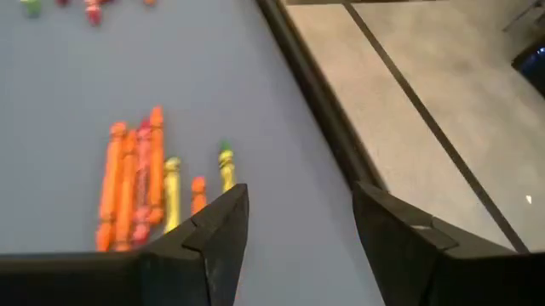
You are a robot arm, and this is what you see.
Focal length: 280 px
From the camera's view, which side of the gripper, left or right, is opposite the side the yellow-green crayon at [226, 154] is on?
right

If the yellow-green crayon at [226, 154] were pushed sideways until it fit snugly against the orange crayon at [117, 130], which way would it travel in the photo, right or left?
left

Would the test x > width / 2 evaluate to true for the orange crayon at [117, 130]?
no

